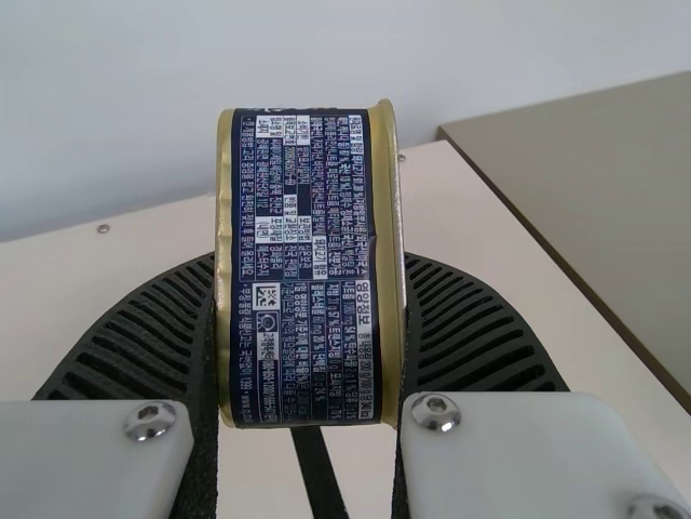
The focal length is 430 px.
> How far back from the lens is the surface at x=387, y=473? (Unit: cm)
33.7
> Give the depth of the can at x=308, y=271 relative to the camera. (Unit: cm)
10.1
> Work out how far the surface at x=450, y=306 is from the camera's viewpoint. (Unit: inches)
3.8
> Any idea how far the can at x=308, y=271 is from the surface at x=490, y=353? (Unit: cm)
4.4
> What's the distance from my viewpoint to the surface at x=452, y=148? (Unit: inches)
23.8
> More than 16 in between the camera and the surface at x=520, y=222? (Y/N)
Y
